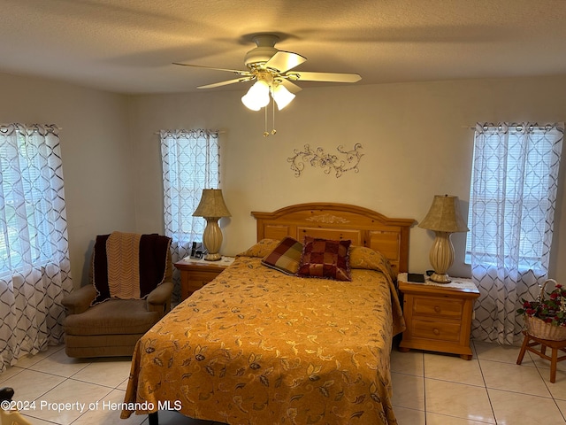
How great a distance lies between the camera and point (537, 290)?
134 inches

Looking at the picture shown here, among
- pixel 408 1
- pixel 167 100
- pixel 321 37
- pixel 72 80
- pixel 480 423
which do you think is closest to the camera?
pixel 408 1

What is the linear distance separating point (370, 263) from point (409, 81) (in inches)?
64.9

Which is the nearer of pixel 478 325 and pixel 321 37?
pixel 321 37

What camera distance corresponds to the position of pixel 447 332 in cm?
331

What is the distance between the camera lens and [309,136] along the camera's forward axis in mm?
3863

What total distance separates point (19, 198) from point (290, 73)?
2452mm

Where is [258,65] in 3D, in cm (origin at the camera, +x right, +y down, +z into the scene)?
(-13, -77, 208)

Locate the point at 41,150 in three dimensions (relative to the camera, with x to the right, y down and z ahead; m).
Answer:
(-2.03, -0.52, 3.32)

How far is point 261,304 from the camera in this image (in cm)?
274

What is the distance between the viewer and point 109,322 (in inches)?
125

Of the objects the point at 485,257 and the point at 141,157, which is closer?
the point at 485,257

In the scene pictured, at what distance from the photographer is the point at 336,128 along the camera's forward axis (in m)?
3.78

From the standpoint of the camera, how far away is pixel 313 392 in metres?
1.99

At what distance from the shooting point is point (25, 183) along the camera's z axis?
3.22 meters

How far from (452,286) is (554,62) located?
5.95 ft

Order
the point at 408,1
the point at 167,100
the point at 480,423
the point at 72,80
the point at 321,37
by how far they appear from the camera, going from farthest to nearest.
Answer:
1. the point at 167,100
2. the point at 72,80
3. the point at 480,423
4. the point at 321,37
5. the point at 408,1

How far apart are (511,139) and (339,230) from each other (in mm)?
1670

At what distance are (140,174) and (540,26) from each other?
3858mm

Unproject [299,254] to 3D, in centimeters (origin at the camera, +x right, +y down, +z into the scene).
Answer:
(15, 38, 360)

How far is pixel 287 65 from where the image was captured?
6.15 ft

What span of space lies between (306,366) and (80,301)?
2.17m

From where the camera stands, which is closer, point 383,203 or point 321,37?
point 321,37
